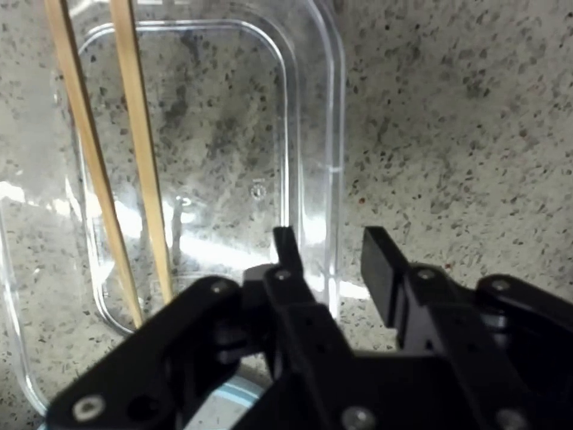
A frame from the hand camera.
### Order pixel [224, 354] and pixel [254, 108] by distance to the camera: which is closest?
pixel [224, 354]

### how far pixel [224, 354] from pixel [22, 42]
Use millimetres. Just the number.
166

### What's the z-distance of pixel [345, 134] from the camera, in millimetres? Just the number.
213

### Please report the distance between the lens and pixel [81, 27]. Use millimetres. Just the number.
187

### Report the point-to-point distance between pixel [81, 27] and pixel [254, 108]. Use millimetres. Just the number.
84

### How far away does pixel [413, 33] sit from the point where this was shot, in millimetres? Just the number.
204

### How far from pixel [245, 116] is pixel [413, 33], in millimetres? Just the number.
85

